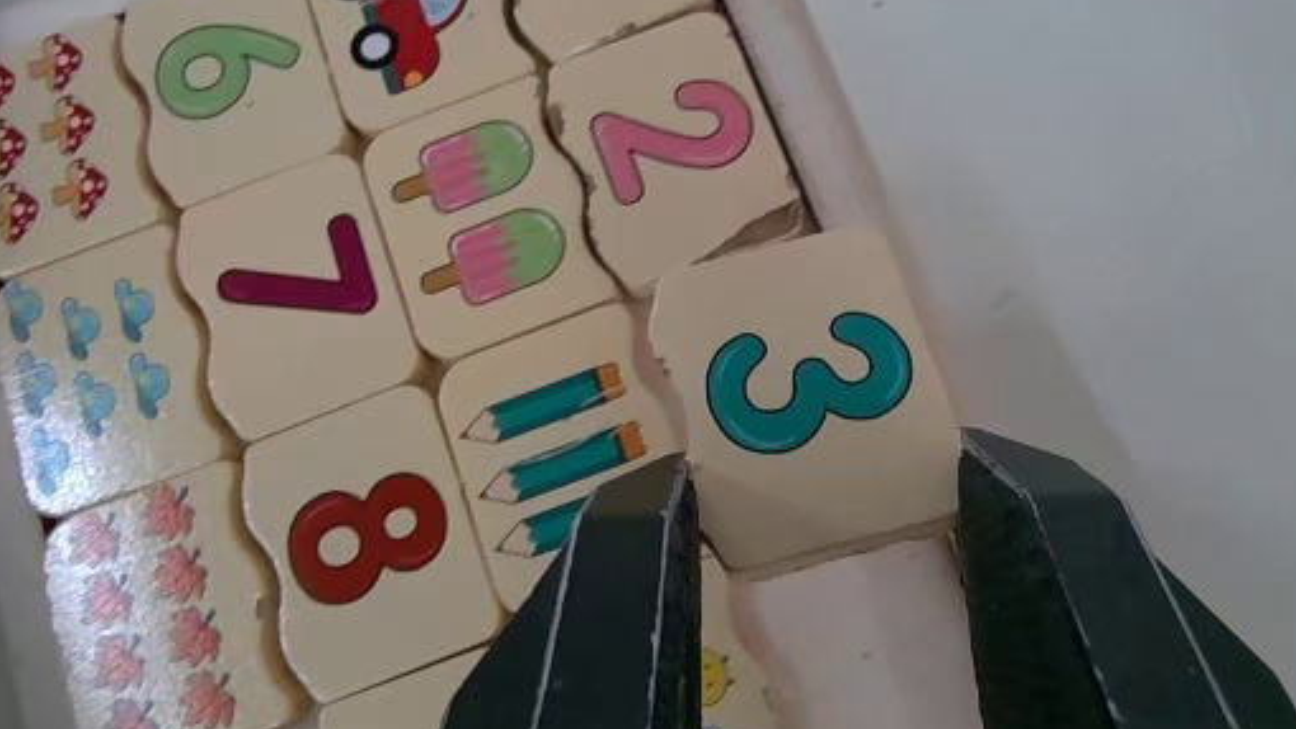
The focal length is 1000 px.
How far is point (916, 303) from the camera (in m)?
0.129
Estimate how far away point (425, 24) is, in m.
0.139
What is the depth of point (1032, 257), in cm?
13.0
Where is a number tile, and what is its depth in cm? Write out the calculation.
Position in the image: (664, 120)
Opposite edges: (591, 183), (766, 113)
Apparent size = sqrt((766 - 591)^2 + (183 - 113)^2) = 188 px
True size ≈ 2.5 cm
Depth = focal length * true size / apparent size = 1000 * 2.5 / 188 = 13.3 cm
